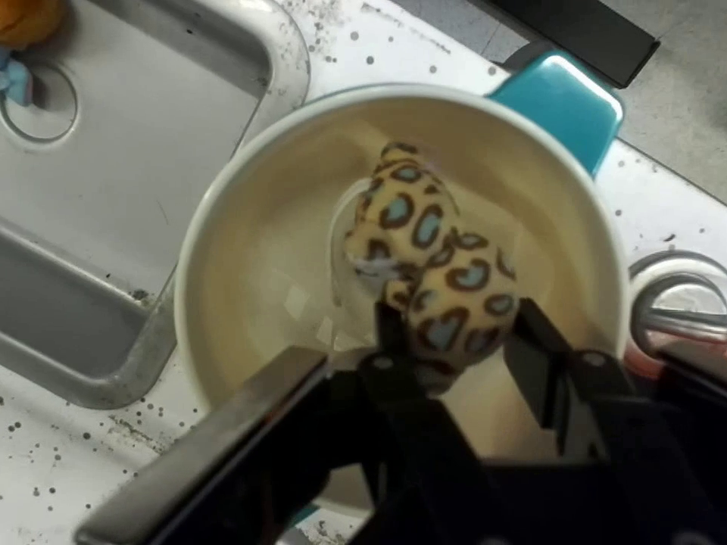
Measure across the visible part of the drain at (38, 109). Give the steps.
Real size: about 4.0 cm
Endpoints: (16, 134), (67, 78)
Apparent size = sqrt((67 - 16)^2 + (134 - 78)^2) = 76 px
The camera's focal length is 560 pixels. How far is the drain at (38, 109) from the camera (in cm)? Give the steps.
Distance from the camera = focal length * real size / apparent size = 560 * 4.0 / 76 = 29.5 cm
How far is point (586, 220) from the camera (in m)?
0.150
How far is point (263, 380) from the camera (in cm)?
11.7
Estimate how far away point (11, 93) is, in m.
0.268
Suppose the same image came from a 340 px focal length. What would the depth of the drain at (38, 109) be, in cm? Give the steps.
Distance from the camera = focal length * real size / apparent size = 340 * 4.0 / 76 = 17.9 cm
